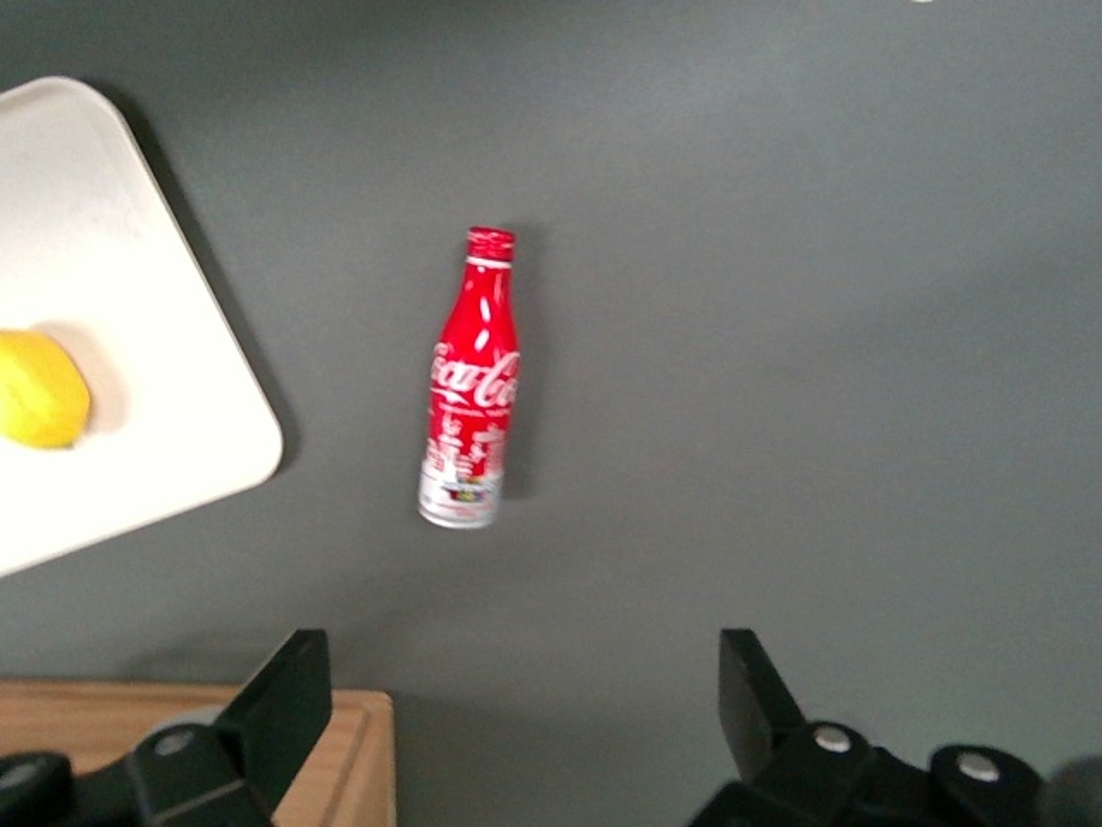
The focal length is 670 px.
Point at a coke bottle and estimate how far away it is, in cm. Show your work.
Location: (469, 381)
Edges: (456, 527), (491, 228)
Apparent size = sqrt((491 - 456)**2 + (527 - 228)**2) = 301 px
Real size ~ 18.5 cm
Distance = focal length * real size / apparent size = 670 * 18.5 / 301 = 41.2 cm
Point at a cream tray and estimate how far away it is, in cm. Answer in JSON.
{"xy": [157, 345], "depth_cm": 43.1}
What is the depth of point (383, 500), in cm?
46.8
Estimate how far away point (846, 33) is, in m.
0.394
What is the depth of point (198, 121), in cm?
39.7
